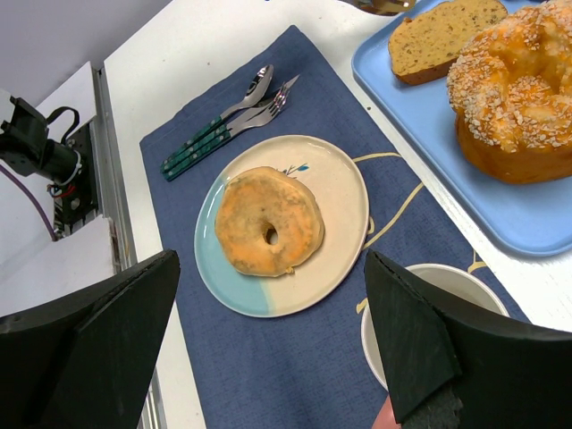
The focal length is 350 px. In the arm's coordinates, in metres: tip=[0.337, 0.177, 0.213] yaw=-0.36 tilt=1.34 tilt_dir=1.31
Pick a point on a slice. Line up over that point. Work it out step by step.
Slice: pixel (425, 44)
Going straight down, the gripper lands at: (368, 322)
Gap right in the picture ≈ 0.092 m
Gap up in the picture ≈ 0.269 m
Picture right, in the arm's axes = (cos(yaw), sin(yaw)) = (cos(-0.36), sin(-0.36)) = (0.936, -0.352)
Picture up, in the arm's axes = (-sin(yaw), cos(yaw)) = (0.352, 0.936)
Move = gap right * picture right + gap up * picture up = 0.092 * (0.936, -0.352) + 0.269 * (0.352, 0.936) = (0.181, 0.219) m
Target = tip + move = (0.337, 0.177) + (0.181, 0.219) = (0.518, 0.396) m
Distance to move = sqrt(0.181^2 + 0.219^2) = 0.284 m
Lined up before the move (within 0.02 m)? 0.284 >= 0.02, so no
